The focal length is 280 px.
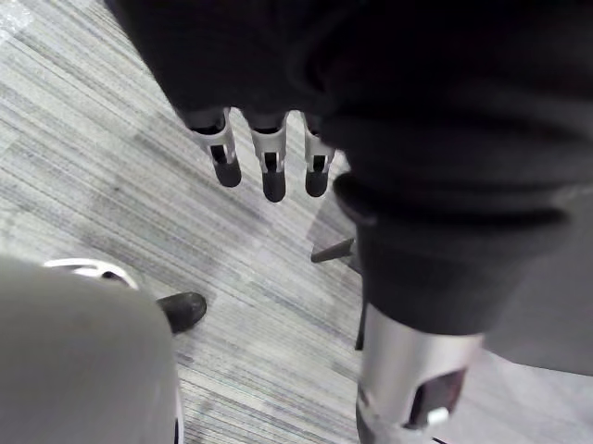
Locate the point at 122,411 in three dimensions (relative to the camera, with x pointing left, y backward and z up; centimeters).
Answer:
(8.7, -13.5, -8.6)

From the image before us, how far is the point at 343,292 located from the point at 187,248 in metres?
0.366

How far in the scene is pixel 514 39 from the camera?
0.042 m

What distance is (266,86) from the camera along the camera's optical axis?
0.077m

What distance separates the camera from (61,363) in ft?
0.357

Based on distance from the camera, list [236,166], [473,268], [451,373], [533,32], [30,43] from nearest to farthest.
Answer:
[533,32]
[473,268]
[451,373]
[236,166]
[30,43]

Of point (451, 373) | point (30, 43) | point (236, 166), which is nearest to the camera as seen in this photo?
point (451, 373)

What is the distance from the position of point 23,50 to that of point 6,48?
25mm

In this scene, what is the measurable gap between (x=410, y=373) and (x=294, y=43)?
0.092 meters

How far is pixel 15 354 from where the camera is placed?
9.5cm

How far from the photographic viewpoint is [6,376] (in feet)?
0.297

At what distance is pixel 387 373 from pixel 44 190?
1.996ft

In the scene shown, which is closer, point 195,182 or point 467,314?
point 467,314

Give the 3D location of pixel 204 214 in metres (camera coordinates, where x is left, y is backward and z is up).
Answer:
(0.202, -0.568, 0.036)

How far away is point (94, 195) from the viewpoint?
49.7 cm

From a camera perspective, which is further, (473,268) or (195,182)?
(195,182)

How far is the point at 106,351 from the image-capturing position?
13.0 centimetres

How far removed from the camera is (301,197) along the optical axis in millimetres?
667

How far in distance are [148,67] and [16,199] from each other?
0.560 m

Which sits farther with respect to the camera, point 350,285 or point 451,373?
point 350,285

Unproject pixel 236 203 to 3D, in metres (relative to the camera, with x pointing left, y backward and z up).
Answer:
(0.144, -0.599, 0.062)

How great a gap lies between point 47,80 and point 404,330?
695 millimetres

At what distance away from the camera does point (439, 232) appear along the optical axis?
0.060m
